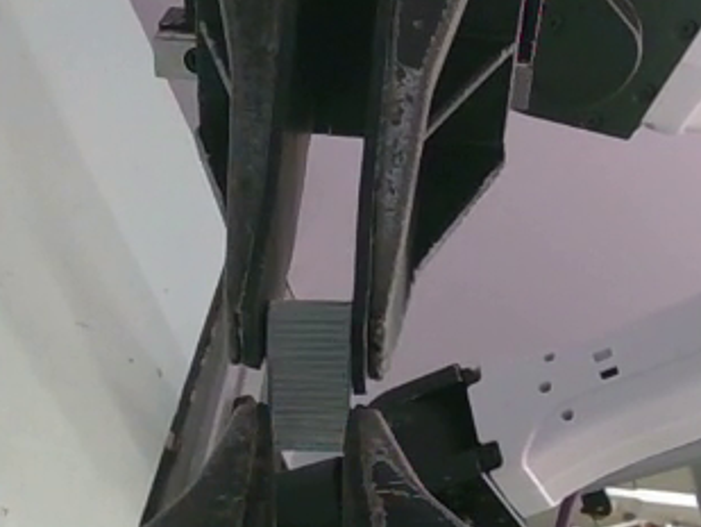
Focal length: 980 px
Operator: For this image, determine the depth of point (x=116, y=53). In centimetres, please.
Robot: I'd estimate 58.6 cm.
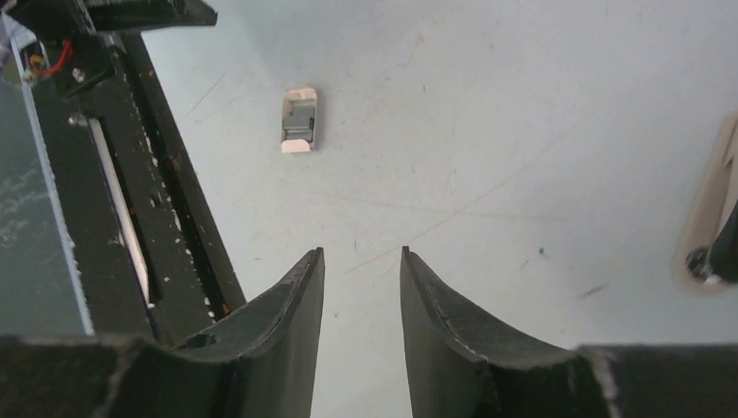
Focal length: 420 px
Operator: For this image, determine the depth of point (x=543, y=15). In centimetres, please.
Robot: I'd estimate 40.1 cm.
